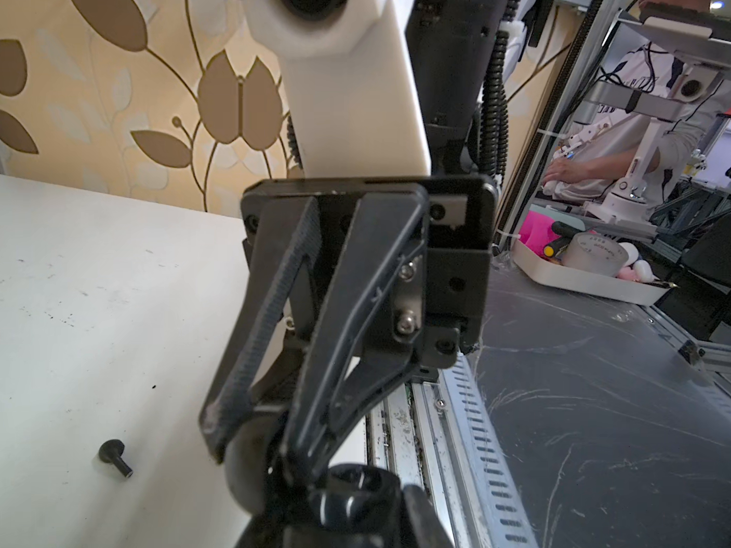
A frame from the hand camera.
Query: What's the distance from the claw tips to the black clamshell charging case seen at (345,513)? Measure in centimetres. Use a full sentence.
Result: Distance from the claw tips to the black clamshell charging case seen at (345,513) is estimated at 2.4cm.
